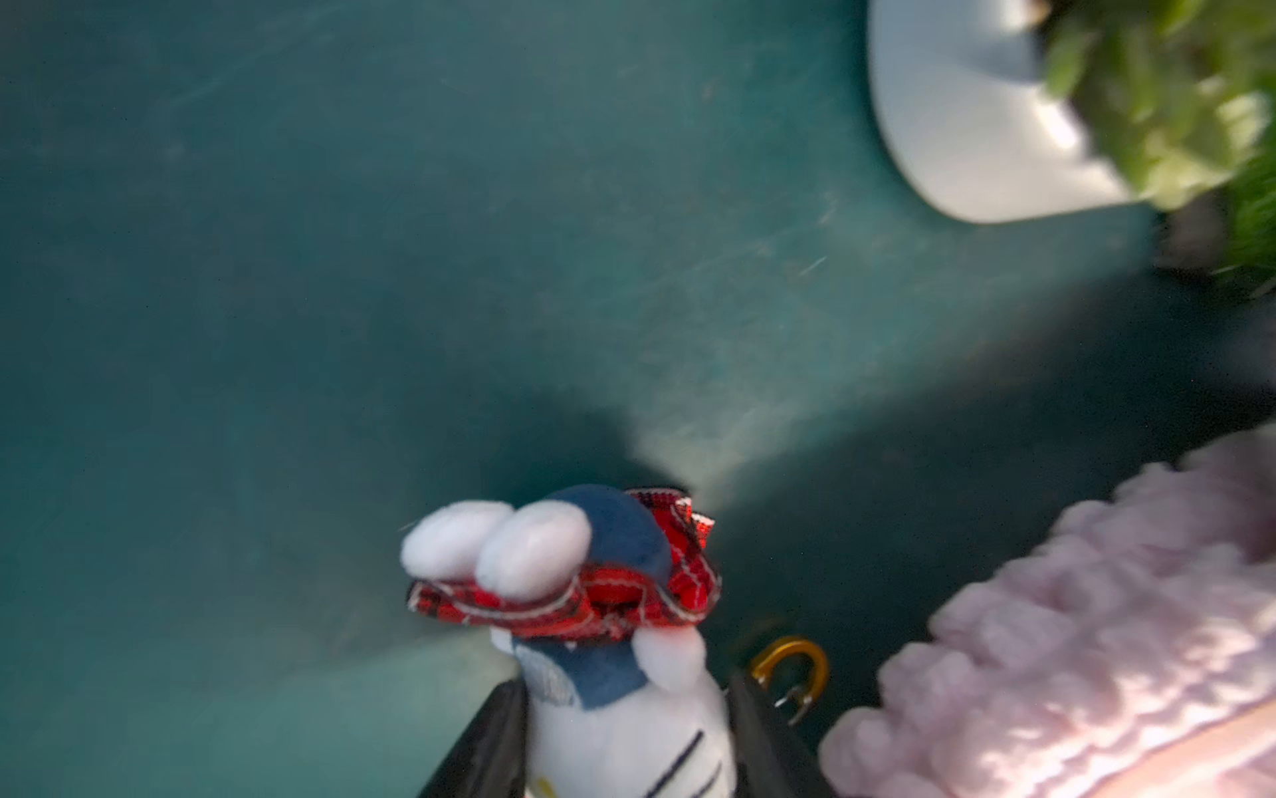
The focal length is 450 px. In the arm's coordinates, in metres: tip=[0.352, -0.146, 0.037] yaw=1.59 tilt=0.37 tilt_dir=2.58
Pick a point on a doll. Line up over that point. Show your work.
Doll: at (620, 745)
Where the gripper would land: (631, 680)
Offset right in the picture ≈ -0.006 m
Offset up in the picture ≈ 0.002 m
Picture right, in the arm's axes = (cos(yaw), sin(yaw)) = (cos(1.59), sin(1.59)) = (-0.019, 1.000)
Picture up, in the arm's axes = (-sin(yaw), cos(yaw)) = (-1.000, -0.019)
Move = offset right × picture right + offset up × picture up = -0.006 × (-0.019, 1.000) + 0.002 × (-1.000, -0.019) = (-0.002, -0.006) m
Goal = tip + move = (0.352, -0.146) + (-0.002, -0.006) = (0.350, -0.152) m
Length of the move = √((-0.002)² + (-0.006)²) = 0.006 m
Lined up already (within 0.02 m)? 0.006 < 0.02, so yes
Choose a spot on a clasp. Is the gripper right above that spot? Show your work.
Clasp: at (793, 662)
Where the gripper would land: (631, 680)
Offset right in the picture ≈ 0.054 m
Offset up in the picture ≈ -0.020 m (as if seen from straight overhead; perspective puts the point's pixel above the landing spot)
Picture right, in the arm's axes = (cos(yaw), sin(yaw)) = (cos(1.59), sin(1.59)) = (-0.019, 1.000)
Picture up, in the arm's axes = (-sin(yaw), cos(yaw)) = (-1.000, -0.019)
Move = offset right × picture right + offset up × picture up = 0.054 × (-0.019, 1.000) + (-0.020) × (-1.000, -0.019) = (0.019, 0.054) m
Goal = tip + move = (0.352, -0.146) + (0.019, 0.054) = (0.371, -0.092) m
Length of the move = √(0.019² + 0.054²) = 0.057 m
Lined up (within 0.02 m)? 0.057 ≥ 0.02, so no
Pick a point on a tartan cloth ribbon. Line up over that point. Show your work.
Tartan cloth ribbon: at (602, 609)
Where the gripper would land: (631, 680)
Offset right in the picture ≈ -0.008 m
Offset up in the picture ≈ 0.021 m
Picture right, in the arm's axes = (cos(yaw), sin(yaw)) = (cos(1.59), sin(1.59)) = (-0.019, 1.000)
Picture up, in the arm's axes = (-sin(yaw), cos(yaw)) = (-1.000, -0.019)
Move = offset right × picture right + offset up × picture up = -0.008 × (-0.019, 1.000) + 0.021 × (-1.000, -0.019) = (-0.021, -0.008) m
Goal = tip + move = (0.352, -0.146) + (-0.021, -0.008) = (0.331, -0.154) m
Length of the move = √((-0.021)² + (-0.008)²) = 0.022 m
Lined up already (within 0.02 m)? 0.022 ≥ 0.02, so no
